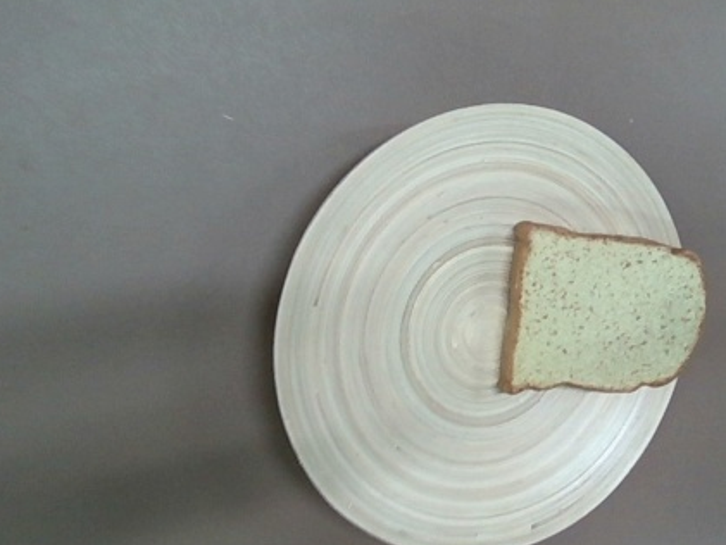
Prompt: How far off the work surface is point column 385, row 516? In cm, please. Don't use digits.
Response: three centimetres

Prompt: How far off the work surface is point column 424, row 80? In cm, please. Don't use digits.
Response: zero centimetres

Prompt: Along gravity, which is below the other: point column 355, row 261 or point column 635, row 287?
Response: point column 355, row 261

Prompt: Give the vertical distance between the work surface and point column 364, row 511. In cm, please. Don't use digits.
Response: three centimetres

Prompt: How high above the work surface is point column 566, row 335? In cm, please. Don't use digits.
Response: three centimetres

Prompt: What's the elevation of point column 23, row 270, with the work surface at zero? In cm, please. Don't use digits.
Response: zero centimetres

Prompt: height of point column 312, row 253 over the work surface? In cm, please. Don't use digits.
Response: three centimetres

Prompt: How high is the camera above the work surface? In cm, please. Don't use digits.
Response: forty-one centimetres

